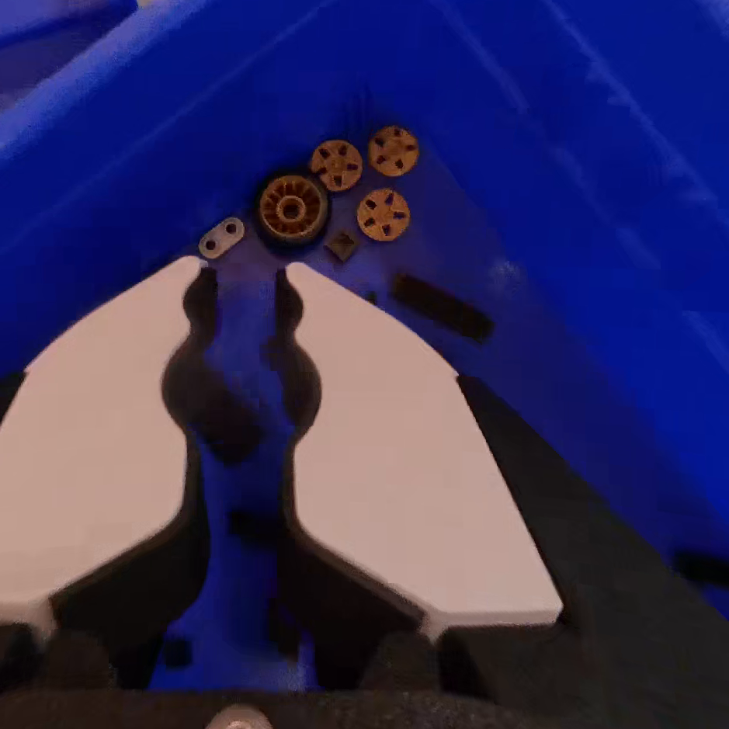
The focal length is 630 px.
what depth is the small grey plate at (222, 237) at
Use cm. The distance from the camera to the small grey plate at (222, 237) is 18.4 cm.
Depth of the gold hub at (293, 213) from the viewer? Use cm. In camera coordinates, the gold hub at (293, 213) has a depth of 18.7 cm.
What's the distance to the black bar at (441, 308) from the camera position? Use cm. The camera's distance to the black bar at (441, 308) comes out to 19.7 cm.
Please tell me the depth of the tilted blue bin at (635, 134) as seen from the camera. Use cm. Relative to the camera, the tilted blue bin at (635, 134) sits at a depth of 13.0 cm.
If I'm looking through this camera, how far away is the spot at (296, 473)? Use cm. The camera is separated from the spot at (296, 473) by 7.9 cm.
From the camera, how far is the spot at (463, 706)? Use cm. Looking through the camera, the spot at (463, 706) is about 5.7 cm away.
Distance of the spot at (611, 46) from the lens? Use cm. The range from the camera to the spot at (611, 46) is 11.9 cm.
